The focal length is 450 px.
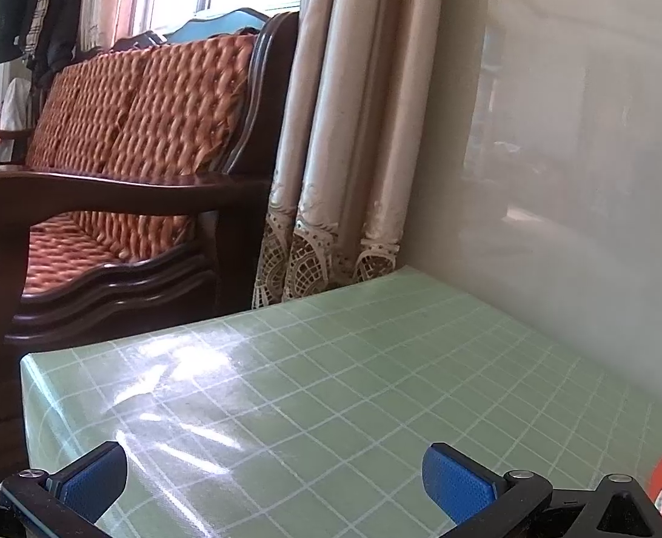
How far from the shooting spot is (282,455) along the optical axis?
25.3 cm

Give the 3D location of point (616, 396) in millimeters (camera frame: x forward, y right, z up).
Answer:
(421, 326, -127)

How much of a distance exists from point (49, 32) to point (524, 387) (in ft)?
6.824

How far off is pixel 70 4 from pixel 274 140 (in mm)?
1576

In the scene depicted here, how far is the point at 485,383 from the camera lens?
0.391 m

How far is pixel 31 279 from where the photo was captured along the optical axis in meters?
0.627

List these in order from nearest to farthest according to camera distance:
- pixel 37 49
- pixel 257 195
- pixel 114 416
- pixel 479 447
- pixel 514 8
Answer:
pixel 114 416
pixel 479 447
pixel 514 8
pixel 257 195
pixel 37 49

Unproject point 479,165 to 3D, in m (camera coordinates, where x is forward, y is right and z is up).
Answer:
(0.619, 0.214, 0.152)

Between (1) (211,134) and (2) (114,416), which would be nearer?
(2) (114,416)

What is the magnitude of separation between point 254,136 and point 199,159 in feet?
0.364

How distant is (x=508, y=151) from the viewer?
1.929 ft

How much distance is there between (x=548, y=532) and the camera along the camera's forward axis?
0.079m

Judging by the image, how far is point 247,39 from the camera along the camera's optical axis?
740mm

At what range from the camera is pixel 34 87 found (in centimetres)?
161.6

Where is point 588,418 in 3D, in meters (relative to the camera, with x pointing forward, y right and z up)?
(0.370, 0.254, -0.131)

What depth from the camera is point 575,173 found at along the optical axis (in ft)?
1.731

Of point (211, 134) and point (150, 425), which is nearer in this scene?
point (150, 425)

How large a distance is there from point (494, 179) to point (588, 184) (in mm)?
138

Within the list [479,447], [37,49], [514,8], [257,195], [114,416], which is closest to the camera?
[114,416]

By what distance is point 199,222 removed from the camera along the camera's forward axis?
73.5 cm

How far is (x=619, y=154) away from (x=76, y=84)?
1575 millimetres

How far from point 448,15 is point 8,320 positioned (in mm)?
770

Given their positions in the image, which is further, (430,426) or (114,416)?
(430,426)
